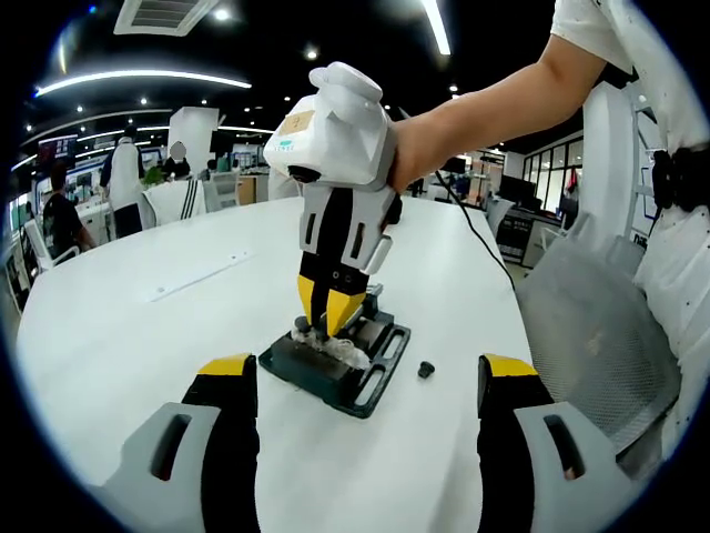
Question: how far away is the spot at (423, 162) from the camera in this shot
Give it in millimetres.
Answer: 168

Question: how far away is the spot at (442, 423) from the camera in this shot
Give it in millimetres.
Answer: 177

Question: how far away is the spot at (196, 385) from the camera in this shot
Give it in millimetres.
Answer: 65

Question: how far away is the spot at (342, 366) from the camera in this shot
Give it in millimetres.
Answer: 194

Question: how far away is the spot at (271, 215) from the camera in this shot
Give it in millimetres.
Answer: 942

Question: how far away is the spot at (200, 157) from the camera in this shot
Give it in millimetres.
Answer: 4048

Question: At what distance from the camera does the spot at (321, 379) appear (millimetres)?
Answer: 190

